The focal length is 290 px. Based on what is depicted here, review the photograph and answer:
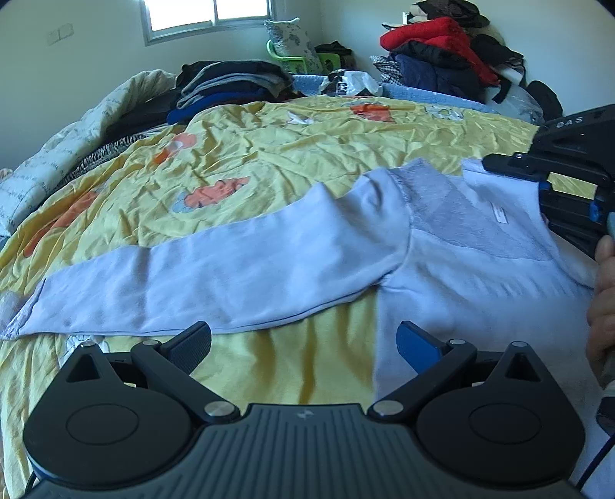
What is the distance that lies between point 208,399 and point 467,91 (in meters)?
1.669

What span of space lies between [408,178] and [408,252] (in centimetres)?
13.3

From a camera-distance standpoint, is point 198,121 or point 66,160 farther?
point 66,160

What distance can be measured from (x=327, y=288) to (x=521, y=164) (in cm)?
17.0

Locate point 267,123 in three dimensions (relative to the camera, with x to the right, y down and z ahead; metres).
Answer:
(-0.070, -0.244, 0.493)

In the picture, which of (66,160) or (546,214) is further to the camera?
(66,160)

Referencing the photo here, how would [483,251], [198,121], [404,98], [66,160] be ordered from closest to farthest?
[483,251] → [198,121] → [66,160] → [404,98]

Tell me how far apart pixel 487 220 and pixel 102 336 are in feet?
1.182

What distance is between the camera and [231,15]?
5.199ft

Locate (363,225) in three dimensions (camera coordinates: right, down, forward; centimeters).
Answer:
(5.1, -2.6, 24.5)

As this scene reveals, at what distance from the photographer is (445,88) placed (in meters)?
1.175

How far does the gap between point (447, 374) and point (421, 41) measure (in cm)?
173.9

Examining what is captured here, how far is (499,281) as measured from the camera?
0.618 ft

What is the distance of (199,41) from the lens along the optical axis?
1.535 m

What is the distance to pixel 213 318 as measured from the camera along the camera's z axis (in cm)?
18.3

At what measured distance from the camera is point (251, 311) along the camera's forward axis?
7.33 inches

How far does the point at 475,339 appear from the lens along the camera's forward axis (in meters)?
0.158

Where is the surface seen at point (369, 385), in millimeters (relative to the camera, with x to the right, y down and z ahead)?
(37, 73, 147)

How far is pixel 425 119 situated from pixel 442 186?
0.987 feet

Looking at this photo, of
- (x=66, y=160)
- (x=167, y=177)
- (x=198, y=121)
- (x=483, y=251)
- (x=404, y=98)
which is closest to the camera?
(x=483, y=251)

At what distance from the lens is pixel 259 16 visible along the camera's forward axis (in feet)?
5.650

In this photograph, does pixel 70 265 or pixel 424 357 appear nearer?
pixel 424 357

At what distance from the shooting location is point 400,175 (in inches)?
12.17
